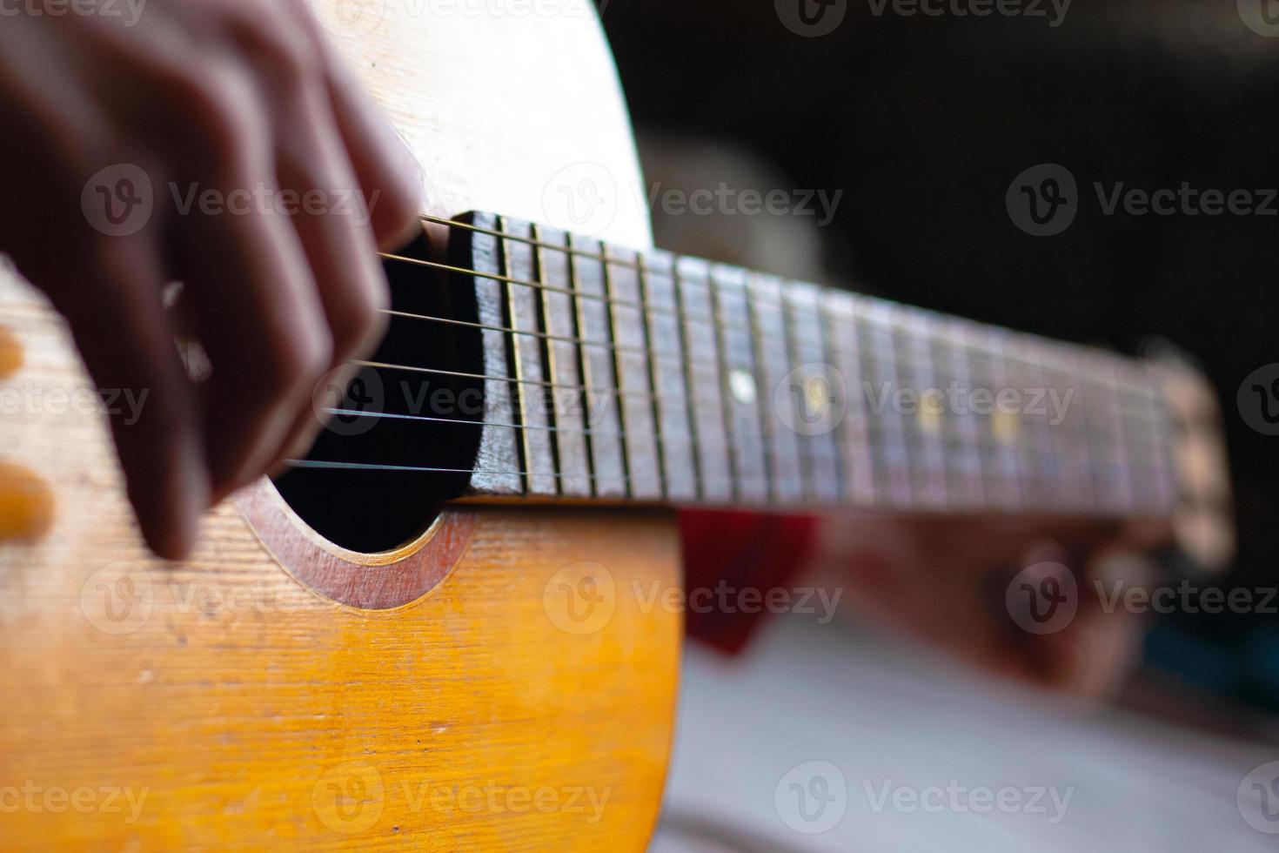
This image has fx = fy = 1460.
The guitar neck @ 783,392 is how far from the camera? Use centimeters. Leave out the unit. 37.7
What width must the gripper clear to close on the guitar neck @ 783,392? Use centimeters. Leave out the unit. 5.7
